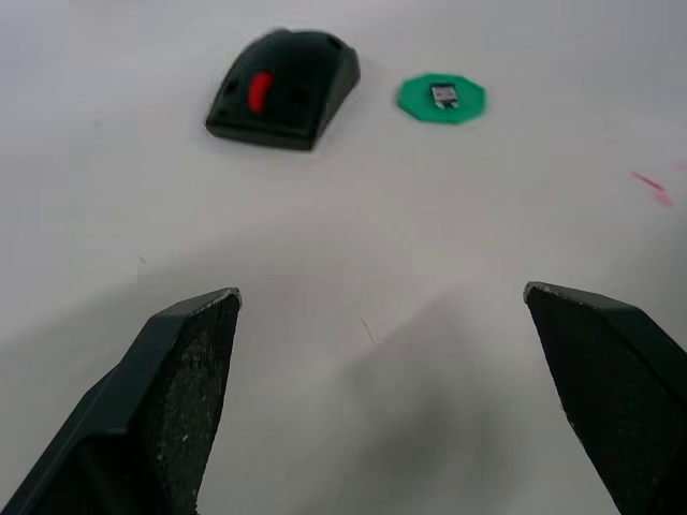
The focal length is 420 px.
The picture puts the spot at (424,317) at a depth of 148 millimeters.
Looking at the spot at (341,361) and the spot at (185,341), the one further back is the spot at (341,361).
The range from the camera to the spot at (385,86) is 261 millimeters.
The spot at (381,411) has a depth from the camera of 129 millimeters.
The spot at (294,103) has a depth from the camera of 202 millimeters.
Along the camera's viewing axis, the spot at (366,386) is 134 millimeters out.
